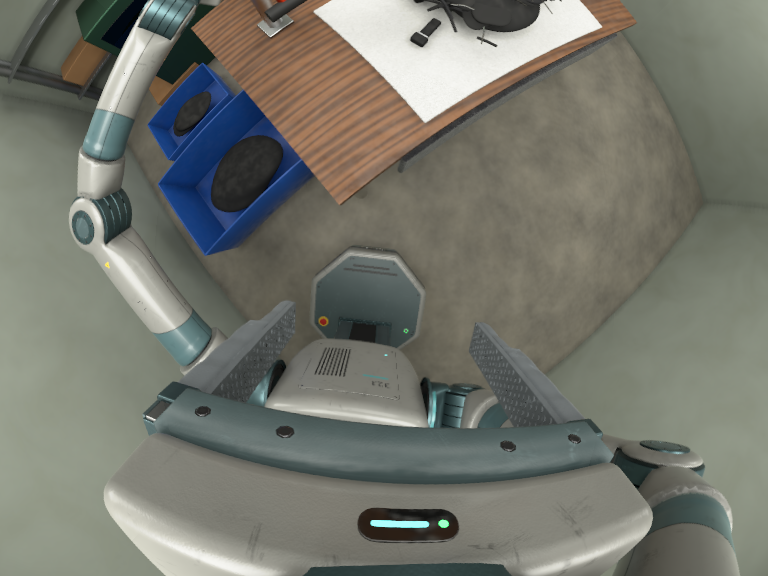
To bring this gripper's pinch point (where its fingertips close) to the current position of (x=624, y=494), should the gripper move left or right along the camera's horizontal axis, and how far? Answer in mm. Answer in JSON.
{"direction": "right", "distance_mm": 59}

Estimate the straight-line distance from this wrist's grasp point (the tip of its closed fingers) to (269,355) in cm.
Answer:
8.5

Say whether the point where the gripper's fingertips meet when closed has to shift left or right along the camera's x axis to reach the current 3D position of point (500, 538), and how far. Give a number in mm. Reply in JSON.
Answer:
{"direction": "right", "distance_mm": 21}

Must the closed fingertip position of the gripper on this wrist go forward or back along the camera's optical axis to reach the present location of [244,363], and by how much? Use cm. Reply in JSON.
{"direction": "back", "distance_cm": 8.9}

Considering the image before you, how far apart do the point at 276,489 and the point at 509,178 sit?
5.704 ft

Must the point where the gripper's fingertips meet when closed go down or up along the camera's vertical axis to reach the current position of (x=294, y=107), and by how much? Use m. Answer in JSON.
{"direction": "up", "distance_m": 0.579}

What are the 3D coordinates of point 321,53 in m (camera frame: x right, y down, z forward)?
(-0.197, -0.738, 0.704)

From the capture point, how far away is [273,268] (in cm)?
159.6

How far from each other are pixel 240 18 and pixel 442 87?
78.8cm

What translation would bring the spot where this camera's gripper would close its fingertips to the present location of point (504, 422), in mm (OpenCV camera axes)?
(179, 172, 174)

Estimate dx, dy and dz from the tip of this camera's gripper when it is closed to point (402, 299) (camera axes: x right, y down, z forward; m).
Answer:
(0.086, 0.025, 1.166)

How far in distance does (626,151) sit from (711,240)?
1.014 meters

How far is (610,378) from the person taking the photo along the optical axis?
1323 millimetres

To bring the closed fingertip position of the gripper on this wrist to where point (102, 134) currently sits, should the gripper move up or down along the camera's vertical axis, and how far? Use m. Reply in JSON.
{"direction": "up", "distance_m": 0.246}

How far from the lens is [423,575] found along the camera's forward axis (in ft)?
0.093

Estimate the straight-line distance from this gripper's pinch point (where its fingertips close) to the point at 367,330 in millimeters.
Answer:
1106

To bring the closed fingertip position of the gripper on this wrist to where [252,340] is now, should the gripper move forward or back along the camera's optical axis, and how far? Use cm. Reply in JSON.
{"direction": "back", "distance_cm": 7.3}

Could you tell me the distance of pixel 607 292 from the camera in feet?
5.388

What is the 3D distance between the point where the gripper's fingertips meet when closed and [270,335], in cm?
8.3

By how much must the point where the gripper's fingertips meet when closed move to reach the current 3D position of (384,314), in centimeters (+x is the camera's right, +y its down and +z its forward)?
(0.2, 9.7, 118.3)
